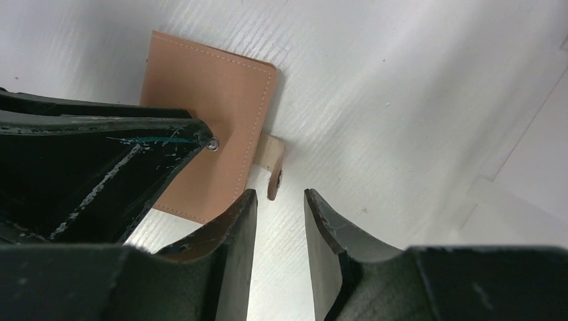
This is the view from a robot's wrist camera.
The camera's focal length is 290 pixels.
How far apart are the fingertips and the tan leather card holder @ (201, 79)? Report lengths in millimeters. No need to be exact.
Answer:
That's about 78 millimeters.
